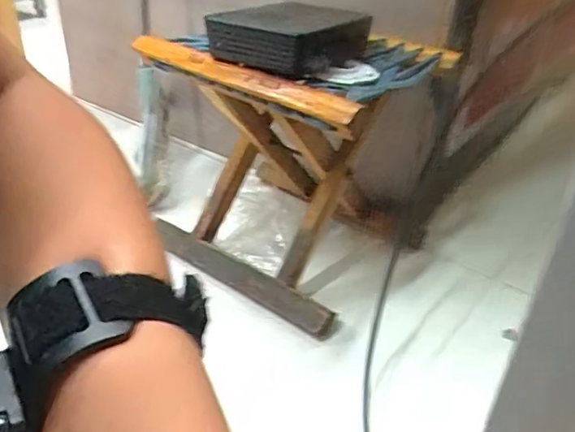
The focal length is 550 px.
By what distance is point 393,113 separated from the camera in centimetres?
61.4

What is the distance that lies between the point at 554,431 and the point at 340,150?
399 millimetres

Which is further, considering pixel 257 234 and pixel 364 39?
pixel 257 234

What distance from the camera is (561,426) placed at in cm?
22.2

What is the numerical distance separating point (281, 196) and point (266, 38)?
13.80 inches

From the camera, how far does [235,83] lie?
50.1 cm

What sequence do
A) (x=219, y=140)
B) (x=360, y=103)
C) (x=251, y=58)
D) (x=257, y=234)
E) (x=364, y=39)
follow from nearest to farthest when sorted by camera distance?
1. (x=360, y=103)
2. (x=251, y=58)
3. (x=364, y=39)
4. (x=257, y=234)
5. (x=219, y=140)

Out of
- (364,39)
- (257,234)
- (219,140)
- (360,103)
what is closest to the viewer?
(360,103)

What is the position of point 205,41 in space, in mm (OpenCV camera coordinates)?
(-80, -170, 540)

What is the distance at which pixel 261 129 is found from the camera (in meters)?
0.637

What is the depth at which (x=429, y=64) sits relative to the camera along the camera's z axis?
0.568 meters

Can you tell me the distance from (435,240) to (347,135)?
332mm

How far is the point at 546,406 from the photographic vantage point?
0.221 metres

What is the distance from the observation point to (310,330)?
0.580 metres

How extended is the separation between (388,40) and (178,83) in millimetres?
342

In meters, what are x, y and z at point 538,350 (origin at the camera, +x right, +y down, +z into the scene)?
(0.096, 0.051, 0.211)

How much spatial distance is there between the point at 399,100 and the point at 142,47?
27.3 centimetres

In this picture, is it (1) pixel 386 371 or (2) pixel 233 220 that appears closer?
(1) pixel 386 371

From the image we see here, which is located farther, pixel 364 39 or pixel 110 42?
pixel 110 42

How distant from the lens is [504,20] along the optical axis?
0.799m

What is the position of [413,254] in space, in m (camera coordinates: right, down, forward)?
(0.161, 0.049, 0.705)

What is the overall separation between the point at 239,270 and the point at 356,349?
0.510 ft

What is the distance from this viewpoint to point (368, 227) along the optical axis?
2.412ft
